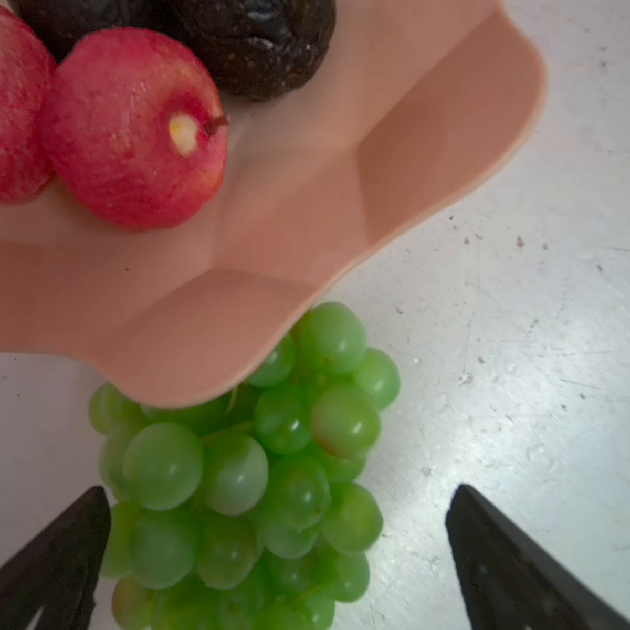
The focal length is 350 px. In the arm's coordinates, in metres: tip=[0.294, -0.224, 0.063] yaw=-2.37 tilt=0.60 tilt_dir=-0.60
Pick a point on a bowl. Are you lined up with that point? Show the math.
Bowl: at (23, 265)
Spot straight below the gripper: (274, 510)
Error right in the image ≈ -0.091 m
Error up in the image ≈ 0.069 m
Image right, in the arm's axes = (cos(yaw), sin(yaw)) = (cos(-2.37), sin(-2.37)) = (-0.717, -0.697)
Image up, in the arm's axes = (-sin(yaw), cos(yaw)) = (0.697, -0.717)
Move = error right × image right + error up × image up = -0.091 × (-0.717, -0.697) + 0.069 × (0.697, -0.717) = (0.113, 0.014) m
New position = tip + move = (0.294, -0.224) + (0.113, 0.014) = (0.407, -0.210) m
Length of the move = √(0.113² + 0.014²) = 0.114 m
Lined up (within 0.02 m)? 0.114 ≥ 0.02, so no
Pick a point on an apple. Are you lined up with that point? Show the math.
Apple: at (132, 119)
Spot straight below the gripper: (274, 510)
Error right in the image ≈ -0.039 m
Error up in the image ≈ 0.102 m
Image right, in the arm's axes = (cos(yaw), sin(yaw)) = (cos(-2.37), sin(-2.37)) = (-0.717, -0.697)
Image up, in the arm's axes = (-sin(yaw), cos(yaw)) = (0.697, -0.717)
Move = error right × image right + error up × image up = -0.039 × (-0.717, -0.697) + 0.102 × (0.697, -0.717) = (0.099, -0.046) m
New position = tip + move = (0.294, -0.224) + (0.099, -0.046) = (0.393, -0.270) m
Length of the move = √(0.099² + (-0.046)²) = 0.109 m
Lined up (within 0.02 m)? 0.109 ≥ 0.02, so no
